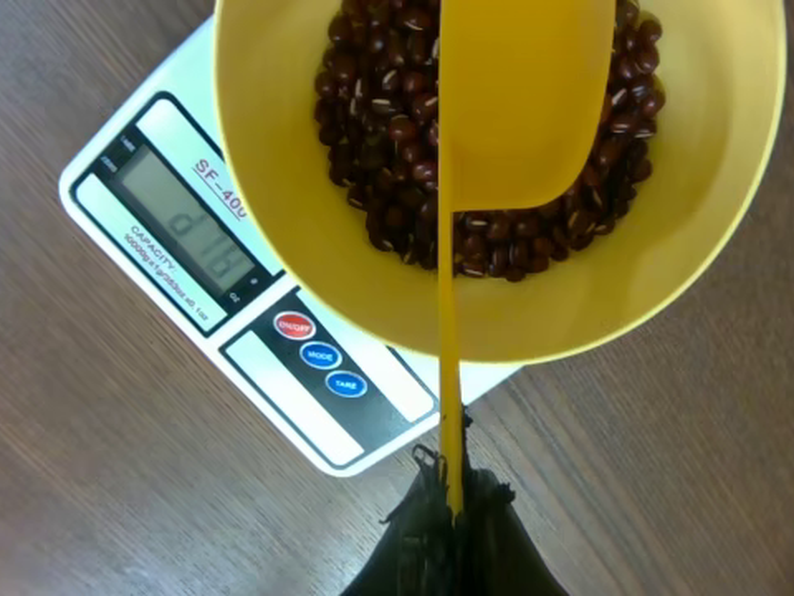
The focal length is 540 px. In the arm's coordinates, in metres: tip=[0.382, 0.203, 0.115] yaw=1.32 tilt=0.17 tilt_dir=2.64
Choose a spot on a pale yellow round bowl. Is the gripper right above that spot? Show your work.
Pale yellow round bowl: at (540, 320)
Going straight down, the gripper lands at: (452, 304)
Offset right in the picture: about 0.022 m
Offset up in the picture: about 0.016 m (measured in the arm's xy plane; from this camera angle, the point appears below the landing spot)
Picture right, in the arm's axes = (cos(yaw), sin(yaw)) = (cos(1.32), sin(1.32)) = (0.248, 0.969)
Picture up, in the arm's axes = (-sin(yaw), cos(yaw)) = (-0.969, 0.248)
Move = offset right * picture right + offset up * picture up = 0.022 * (0.248, 0.969) + 0.016 * (-0.969, 0.248) = (-0.010, 0.025) m
Goal = tip + move = (0.382, 0.203) + (-0.010, 0.025) = (0.372, 0.228) m
Length of the move = sqrt((-0.010)^2 + 0.025^2) = 0.027 m
Lined up (within 0.02 m)? 0.027 >= 0.02, so no
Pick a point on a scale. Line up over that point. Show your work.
Scale: at (344, 389)
Going straight down, the gripper lands at: (452, 304)
Offset right in the picture: about -0.041 m
Offset up in the picture: about -0.028 m
Picture right, in the arm's axes = (cos(yaw), sin(yaw)) = (cos(1.32), sin(1.32)) = (0.248, 0.969)
Picture up, in the arm's axes = (-sin(yaw), cos(yaw)) = (-0.969, 0.248)
Move = offset right * picture right + offset up * picture up = -0.041 * (0.248, 0.969) + (-0.028) * (-0.969, 0.248) = (0.017, -0.047) m
Goal = tip + move = (0.382, 0.203) + (0.017, -0.047) = (0.399, 0.156) m
Length of the move = sqrt(0.017^2 + (-0.047)^2) = 0.050 m
Already lined up (within 0.02 m)? 0.050 >= 0.02, so no
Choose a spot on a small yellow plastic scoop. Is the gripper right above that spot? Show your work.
Small yellow plastic scoop: at (525, 60)
Going straight down, the gripper lands at: (452, 304)
Offset right in the picture: about 0.017 m
Offset up in the picture: about 0.081 m
Picture right, in the arm's axes = (cos(yaw), sin(yaw)) = (cos(1.32), sin(1.32)) = (0.248, 0.969)
Picture up, in the arm's axes = (-sin(yaw), cos(yaw)) = (-0.969, 0.248)
Move = offset right * picture right + offset up * picture up = 0.017 * (0.248, 0.969) + 0.081 * (-0.969, 0.248) = (-0.074, 0.037) m
Goal = tip + move = (0.382, 0.203) + (-0.074, 0.037) = (0.308, 0.240) m
Length of the move = sqrt((-0.074)^2 + 0.037^2) = 0.083 m
Lined up (within 0.02 m)? 0.083 >= 0.02, so no
